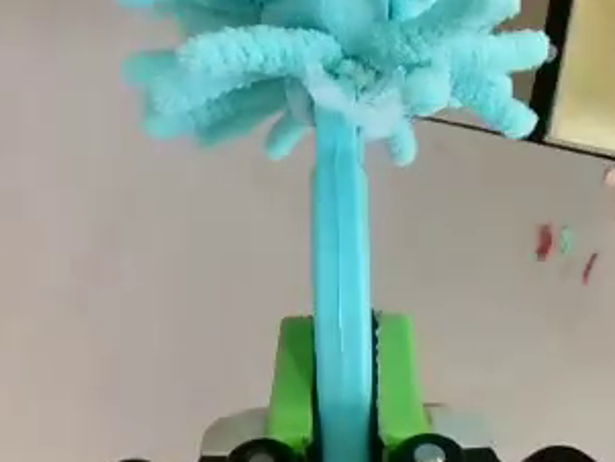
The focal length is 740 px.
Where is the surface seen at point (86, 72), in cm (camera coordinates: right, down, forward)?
(-10.8, -7.6, 34.3)

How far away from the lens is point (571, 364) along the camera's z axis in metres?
0.68

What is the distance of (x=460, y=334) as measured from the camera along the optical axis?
1.802 ft

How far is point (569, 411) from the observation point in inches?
27.64

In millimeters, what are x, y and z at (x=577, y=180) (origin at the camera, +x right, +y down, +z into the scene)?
(232, -42, 605)

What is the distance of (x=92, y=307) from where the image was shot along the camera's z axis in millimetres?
375

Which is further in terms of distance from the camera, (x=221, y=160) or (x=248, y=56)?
(x=221, y=160)

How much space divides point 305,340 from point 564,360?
0.60m

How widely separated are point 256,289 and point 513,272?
240 mm

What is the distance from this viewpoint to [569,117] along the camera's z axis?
303 millimetres

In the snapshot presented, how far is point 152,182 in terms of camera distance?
37.9 cm

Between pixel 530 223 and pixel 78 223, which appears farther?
pixel 530 223

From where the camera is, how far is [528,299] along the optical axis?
59.6 centimetres

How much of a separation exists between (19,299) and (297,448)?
277 millimetres

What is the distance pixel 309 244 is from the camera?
44.9 cm

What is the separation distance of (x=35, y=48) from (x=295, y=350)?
0.835ft

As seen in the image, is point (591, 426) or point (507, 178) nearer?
point (507, 178)

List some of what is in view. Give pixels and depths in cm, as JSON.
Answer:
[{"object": "handle", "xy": [336, 260], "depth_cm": 12.5}]
